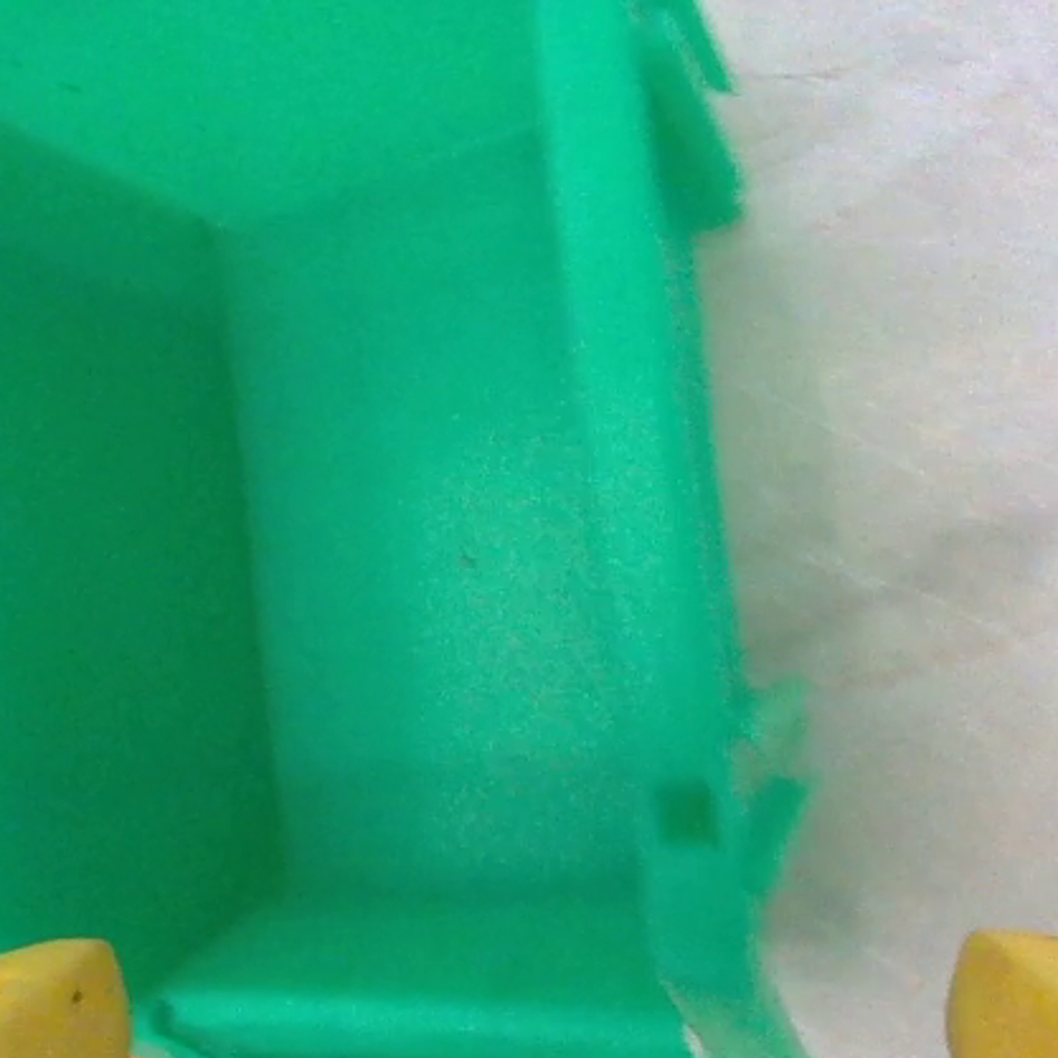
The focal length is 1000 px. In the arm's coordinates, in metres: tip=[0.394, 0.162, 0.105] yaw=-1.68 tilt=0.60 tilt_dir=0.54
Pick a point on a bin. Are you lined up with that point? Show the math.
Bin: at (455, 635)
Going straight down, the gripper lands at: (727, 811)
Error right in the picture ≈ -0.053 m
Error up in the picture ≈ 0.031 m
Picture right, in the arm's axes = (cos(yaw), sin(yaw)) = (cos(-1.68), sin(-1.68)) = (-0.109, -0.994)
Picture up, in the arm's axes = (-sin(yaw), cos(yaw)) = (0.994, -0.109)
Move = error right × picture right + error up × picture up = -0.053 × (-0.109, -0.994) + 0.031 × (0.994, -0.109) = (0.037, 0.049) m
Goal = tip + move = (0.394, 0.162) + (0.037, 0.049) = (0.431, 0.211) m
Length of the move = √(0.037² + 0.049²) = 0.061 m
Lined up (within 0.02 m)? 0.061 ≥ 0.02, so no
